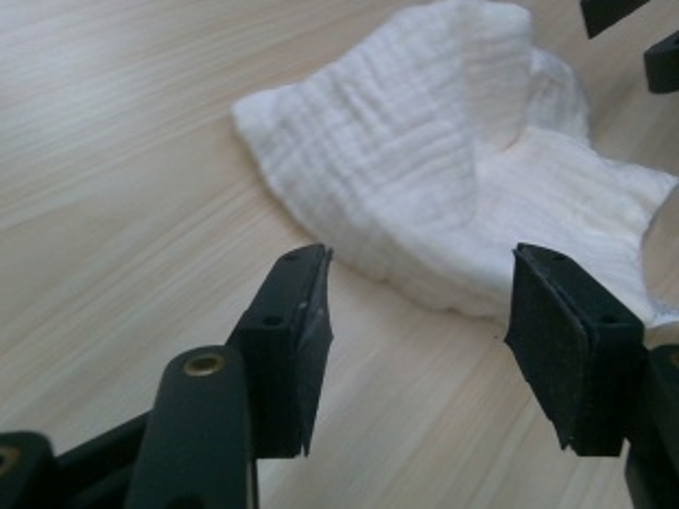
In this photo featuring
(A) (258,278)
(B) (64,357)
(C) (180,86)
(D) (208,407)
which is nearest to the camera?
(D) (208,407)

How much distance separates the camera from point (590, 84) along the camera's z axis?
0.285m

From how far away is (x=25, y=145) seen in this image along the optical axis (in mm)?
198

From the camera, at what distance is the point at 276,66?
249 mm

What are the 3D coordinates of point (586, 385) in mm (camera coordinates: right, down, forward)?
(38, 20, 70)

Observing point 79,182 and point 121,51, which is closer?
point 79,182

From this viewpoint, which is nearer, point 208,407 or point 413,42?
point 208,407

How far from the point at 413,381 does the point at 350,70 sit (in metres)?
0.114

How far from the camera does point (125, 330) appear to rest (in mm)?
163

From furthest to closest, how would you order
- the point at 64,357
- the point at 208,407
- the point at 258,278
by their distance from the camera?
the point at 258,278, the point at 64,357, the point at 208,407

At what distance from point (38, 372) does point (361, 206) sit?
115mm

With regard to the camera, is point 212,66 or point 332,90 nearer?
point 332,90

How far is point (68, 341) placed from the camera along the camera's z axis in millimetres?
158

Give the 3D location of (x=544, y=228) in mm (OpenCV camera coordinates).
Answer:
(87, -11, 194)

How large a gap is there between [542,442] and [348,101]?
13.9 centimetres

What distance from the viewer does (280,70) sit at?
0.248 meters

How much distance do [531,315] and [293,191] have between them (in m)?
0.117

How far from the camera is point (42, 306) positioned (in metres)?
0.163

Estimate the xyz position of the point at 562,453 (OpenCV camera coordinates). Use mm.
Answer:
(77, 69, 158)

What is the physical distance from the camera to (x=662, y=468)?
6.3cm

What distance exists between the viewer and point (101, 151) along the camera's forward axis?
20.2cm

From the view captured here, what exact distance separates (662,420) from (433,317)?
0.397 feet

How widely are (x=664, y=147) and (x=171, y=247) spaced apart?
27.2 cm
